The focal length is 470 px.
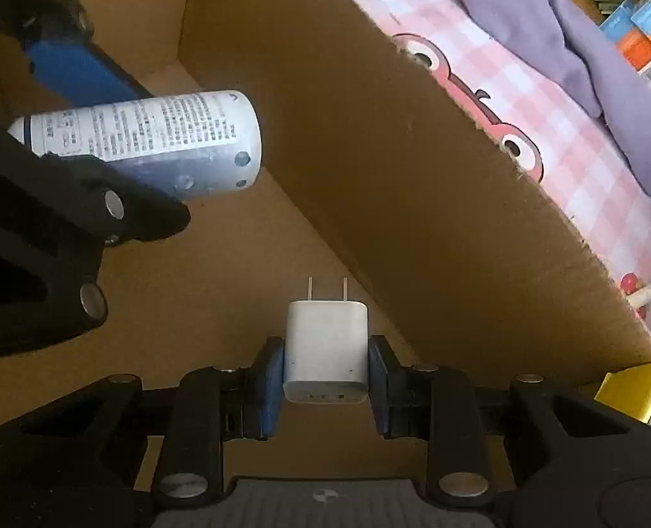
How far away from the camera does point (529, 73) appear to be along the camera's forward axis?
0.346 metres

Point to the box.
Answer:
(369,166)

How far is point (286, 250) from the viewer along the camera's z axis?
0.216 m

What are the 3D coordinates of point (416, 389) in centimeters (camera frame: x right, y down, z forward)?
(1.9, 2.7, 9.9)

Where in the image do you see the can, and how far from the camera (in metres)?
(158, 144), 0.119 metres

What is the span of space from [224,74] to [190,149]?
0.324ft

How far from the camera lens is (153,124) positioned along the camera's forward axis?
119mm

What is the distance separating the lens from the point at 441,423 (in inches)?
2.98

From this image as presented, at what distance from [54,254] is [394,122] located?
11.0 cm

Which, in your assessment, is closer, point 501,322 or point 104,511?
point 104,511

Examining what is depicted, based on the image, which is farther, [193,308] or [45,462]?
[193,308]

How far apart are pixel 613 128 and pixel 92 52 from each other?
1.313 ft

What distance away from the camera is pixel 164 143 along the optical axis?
120mm

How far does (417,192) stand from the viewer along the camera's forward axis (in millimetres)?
158

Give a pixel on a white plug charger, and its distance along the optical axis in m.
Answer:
[325,350], 0.135 m

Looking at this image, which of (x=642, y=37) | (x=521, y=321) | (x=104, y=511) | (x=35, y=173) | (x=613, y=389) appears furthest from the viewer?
(x=642, y=37)

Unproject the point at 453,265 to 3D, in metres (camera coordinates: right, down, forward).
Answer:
(0.045, 0.001, 0.163)

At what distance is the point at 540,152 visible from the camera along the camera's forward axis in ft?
1.027

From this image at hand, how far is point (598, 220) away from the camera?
12.34 inches

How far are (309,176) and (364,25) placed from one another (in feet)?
0.261
